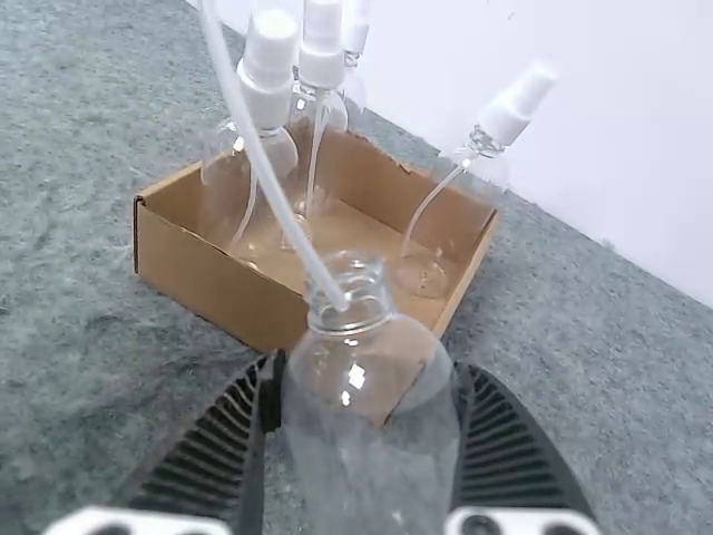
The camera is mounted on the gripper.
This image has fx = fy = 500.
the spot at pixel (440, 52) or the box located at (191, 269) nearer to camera box located at (191, 269)
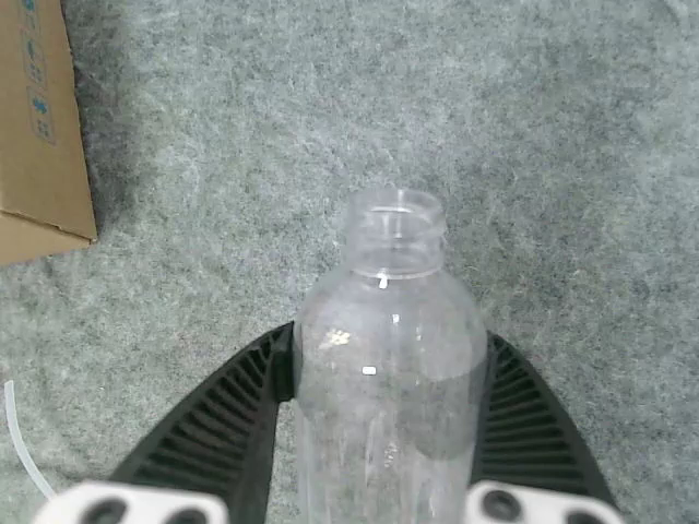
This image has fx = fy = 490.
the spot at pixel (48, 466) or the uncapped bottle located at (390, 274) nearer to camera uncapped bottle located at (390, 274)
